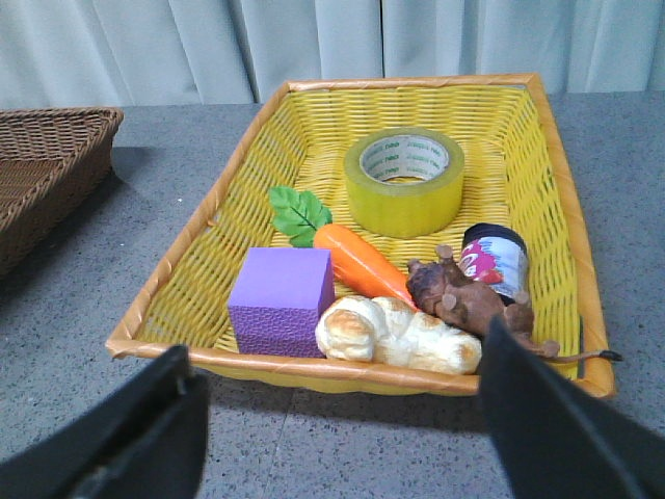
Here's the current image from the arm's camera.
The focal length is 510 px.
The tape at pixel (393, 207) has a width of 0.10 meters.
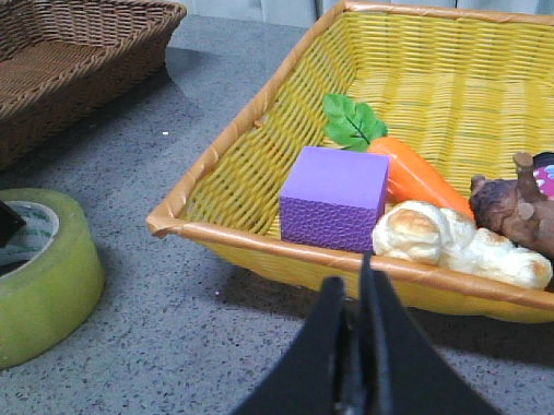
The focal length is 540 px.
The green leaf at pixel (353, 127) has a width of 0.05 meters.
